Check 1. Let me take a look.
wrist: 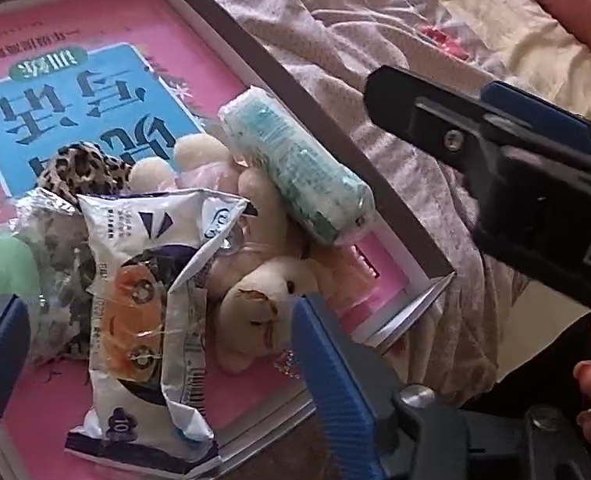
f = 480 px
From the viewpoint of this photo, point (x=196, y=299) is 18.1 centimeters away.
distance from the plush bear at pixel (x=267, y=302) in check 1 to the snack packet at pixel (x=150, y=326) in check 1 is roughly 4.6 centimeters
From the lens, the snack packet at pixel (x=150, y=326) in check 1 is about 16.6 centimeters away.
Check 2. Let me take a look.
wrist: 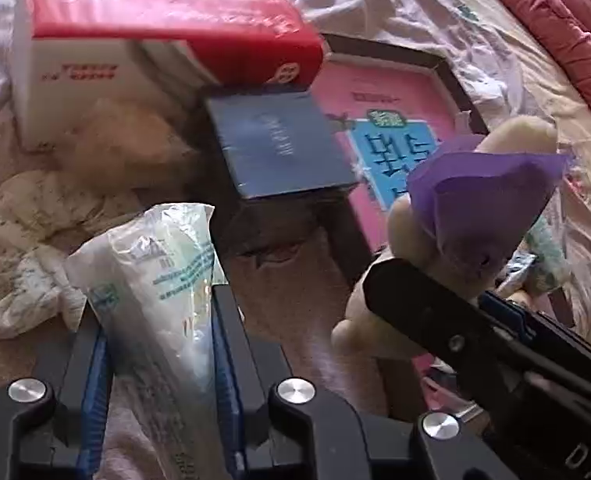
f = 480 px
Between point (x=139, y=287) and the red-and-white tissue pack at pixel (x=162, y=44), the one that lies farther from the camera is the red-and-white tissue pack at pixel (x=162, y=44).
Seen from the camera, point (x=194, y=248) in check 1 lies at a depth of 18.2 centimeters.
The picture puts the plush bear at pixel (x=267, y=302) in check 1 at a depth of 18.5 centimeters.
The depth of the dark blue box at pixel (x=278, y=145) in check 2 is 25.4 centimeters.
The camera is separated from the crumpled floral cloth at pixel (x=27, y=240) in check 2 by 20.3 centimeters.
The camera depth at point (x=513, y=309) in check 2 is 18.3 centimeters.
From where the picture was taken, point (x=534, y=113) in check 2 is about 58.6 centimeters away.
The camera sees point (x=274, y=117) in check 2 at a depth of 26.3 centimeters.
